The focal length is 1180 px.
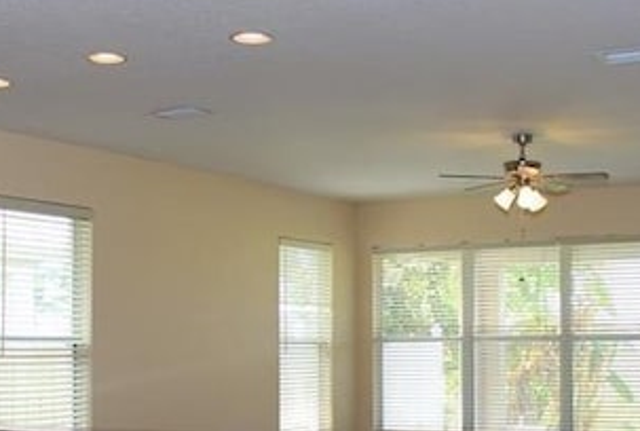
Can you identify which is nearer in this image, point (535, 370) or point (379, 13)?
point (379, 13)

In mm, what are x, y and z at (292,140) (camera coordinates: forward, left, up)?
(7573, 174, 475)

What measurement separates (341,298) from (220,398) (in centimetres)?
215

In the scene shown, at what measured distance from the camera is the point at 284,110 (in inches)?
260

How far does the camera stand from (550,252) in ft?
33.5

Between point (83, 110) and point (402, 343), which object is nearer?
point (83, 110)

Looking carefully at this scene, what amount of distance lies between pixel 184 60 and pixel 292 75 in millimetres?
561

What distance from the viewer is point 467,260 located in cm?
1058

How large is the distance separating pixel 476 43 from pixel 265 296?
4933 mm

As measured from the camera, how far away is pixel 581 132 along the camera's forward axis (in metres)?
7.26

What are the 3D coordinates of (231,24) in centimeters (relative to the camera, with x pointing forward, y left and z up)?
(477, 35, 76)

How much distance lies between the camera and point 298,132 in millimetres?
7273

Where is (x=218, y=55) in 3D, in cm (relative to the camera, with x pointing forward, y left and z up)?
(531, 45, 71)

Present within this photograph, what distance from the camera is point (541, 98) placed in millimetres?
6264

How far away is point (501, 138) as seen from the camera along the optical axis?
24.4 ft

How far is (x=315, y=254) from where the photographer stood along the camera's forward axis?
10.5 meters

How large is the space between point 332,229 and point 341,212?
0.76ft

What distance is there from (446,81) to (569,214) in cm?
456

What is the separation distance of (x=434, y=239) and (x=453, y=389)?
1367mm

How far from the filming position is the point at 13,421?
719 cm

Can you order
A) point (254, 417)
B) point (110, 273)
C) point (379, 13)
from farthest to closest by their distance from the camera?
point (254, 417)
point (110, 273)
point (379, 13)

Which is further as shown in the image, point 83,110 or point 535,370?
point 535,370

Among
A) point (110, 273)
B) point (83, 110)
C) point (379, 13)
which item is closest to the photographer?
point (379, 13)
